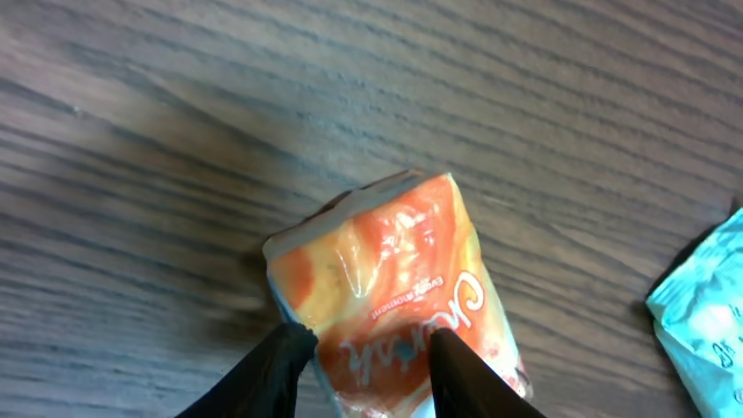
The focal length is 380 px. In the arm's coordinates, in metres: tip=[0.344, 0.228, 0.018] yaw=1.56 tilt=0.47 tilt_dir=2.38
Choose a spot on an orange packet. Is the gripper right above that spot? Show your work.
Orange packet: pixel (377, 273)
Spot straight below the gripper: (367, 346)
Gap right in the picture ≈ 0.002 m
Gap up in the picture ≈ 0.019 m
Picture right, in the arm's axes = (cos(yaw), sin(yaw)) = (cos(1.56), sin(1.56)) = (0.011, 1.000)
Picture up, in the arm's axes = (-sin(yaw), cos(yaw)) = (-1.000, 0.011)
Move = gap right × picture right + gap up × picture up = 0.002 × (0.011, 1.000) + 0.019 × (-1.000, 0.011) = (-0.019, 0.002) m
Target = tip + move = (0.344, 0.228) + (-0.019, 0.002) = (0.325, 0.230) m
Length of the move = √((-0.019)² + 0.002²) = 0.019 m
Lined up (within 0.02 m)? 0.019 < 0.02, so yes
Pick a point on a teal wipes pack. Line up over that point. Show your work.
Teal wipes pack: pixel (694, 302)
Spot straight below the gripper: (367, 346)
Gap right in the picture ≈ 0.138 m
Gap up in the picture ≈ -0.007 m (measured parallel to the ground, though from here the point appears above the landing spot)
Picture right, in the arm's axes = (cos(yaw), sin(yaw)) = (cos(1.56), sin(1.56)) = (0.011, 1.000)
Picture up, in the arm's axes = (-sin(yaw), cos(yaw)) = (-1.000, 0.011)
Move = gap right × picture right + gap up × picture up = 0.138 × (0.011, 1.000) + (-0.007) × (-1.000, 0.011) = (0.009, 0.138) m
Target = tip + move = (0.344, 0.228) + (0.009, 0.138) = (0.353, 0.366) m
Length of the move = √(0.009² + 0.138²) = 0.138 m
Lined up already (within 0.02 m)? 0.138 ≥ 0.02, so no
